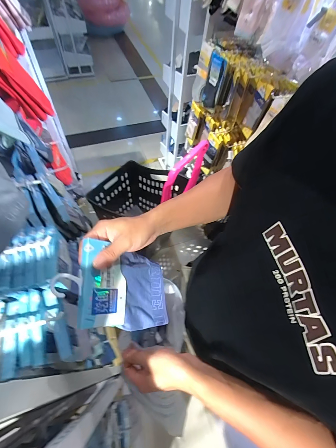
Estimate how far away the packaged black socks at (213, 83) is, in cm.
107.0
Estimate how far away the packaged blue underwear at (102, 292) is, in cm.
36.1
